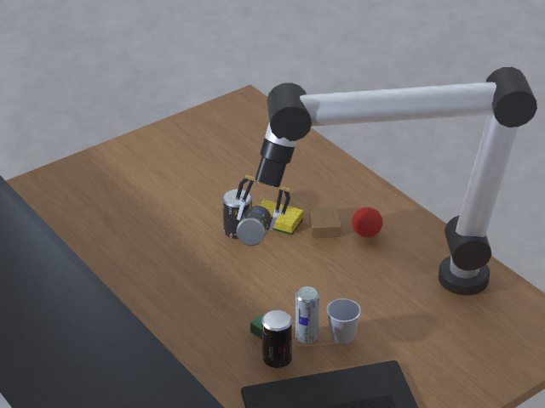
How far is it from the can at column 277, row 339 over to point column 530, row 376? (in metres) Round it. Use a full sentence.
Between the can at column 277, row 339 and point column 530, row 376, the distance is 0.6m.
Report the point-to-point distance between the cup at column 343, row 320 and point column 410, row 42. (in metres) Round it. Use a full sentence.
Measured point to point, the cup at column 343, row 320 and point column 410, row 42 are 2.6m apart.
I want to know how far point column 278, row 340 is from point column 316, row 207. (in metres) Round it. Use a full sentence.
The vector from point column 278, row 340 to point column 316, row 207 has a length of 0.6m.
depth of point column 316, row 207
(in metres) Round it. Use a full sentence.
The range from the camera to point column 316, row 207 is 3.0m.
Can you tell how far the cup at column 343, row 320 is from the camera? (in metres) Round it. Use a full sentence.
From the viewpoint of this photo, the cup at column 343, row 320 is 2.7m away.
